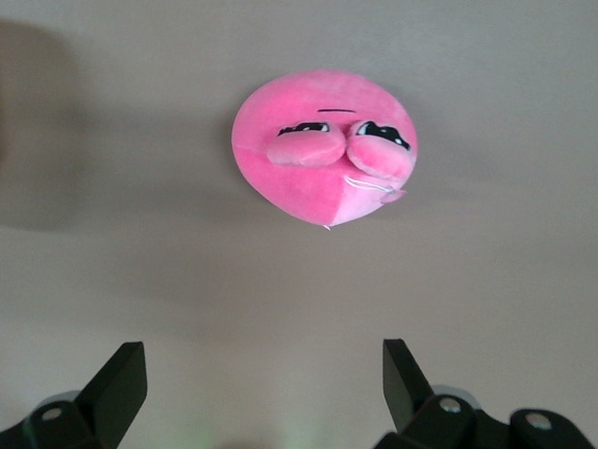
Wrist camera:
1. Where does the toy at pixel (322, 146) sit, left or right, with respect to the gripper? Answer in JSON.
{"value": "right"}
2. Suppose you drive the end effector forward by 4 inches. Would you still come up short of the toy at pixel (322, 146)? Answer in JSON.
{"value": true}
